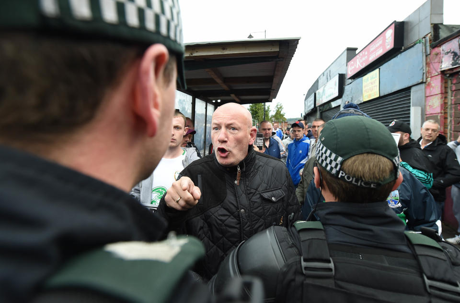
Find the depth of the man in blue tracksuit jacket at x=297, y=151.

12.1 ft.

What's the distance between the man in blue tracksuit jacket at x=297, y=151 and the young man with white top at x=166, y=166?

6.6 ft.

The man wearing flat cap at x=412, y=152 is further than the young man with white top at x=166, y=166 by how much?

1.5 ft.

Quick one: depth of the surface at x=281, y=190?

5.4 ft.

